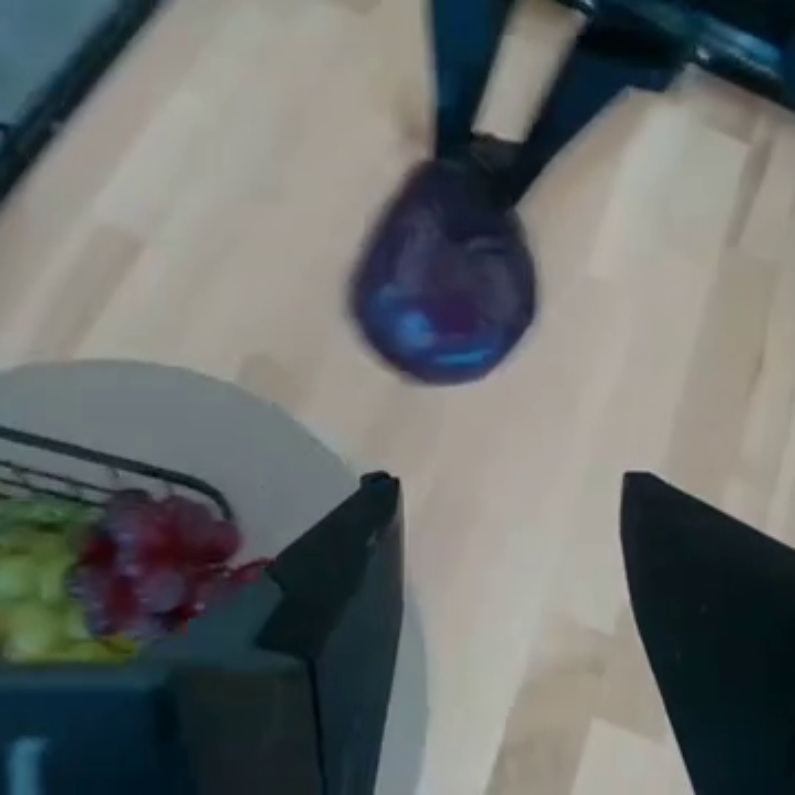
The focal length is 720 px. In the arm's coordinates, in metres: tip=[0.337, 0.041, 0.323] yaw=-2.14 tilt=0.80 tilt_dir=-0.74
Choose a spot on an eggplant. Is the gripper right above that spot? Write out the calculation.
Eggplant: pixel (440, 279)
Going straight down, the gripper lands at: (348, 657)
Offset right in the picture ≈ 0.000 m
Offset up in the picture ≈ 0.076 m
Picture right, in the arm's axes = (cos(yaw), sin(yaw)) = (cos(-2.14), sin(-2.14)) = (-0.539, -0.842)
Picture up, in the arm's axes = (-sin(yaw), cos(yaw)) = (0.842, -0.539)
Move = offset right · picture right + offset up · picture up = 0.000 · (-0.539, -0.842) + 0.076 · (0.842, -0.539) = (0.064, -0.041) m
Target = tip + move = (0.337, 0.041) + (0.064, -0.041) = (0.401, 0.000) m
Length of the move = √(0.064² + (-0.041)²) = 0.076 m
Lined up (within 0.02 m)? 0.076 ≥ 0.02, so no
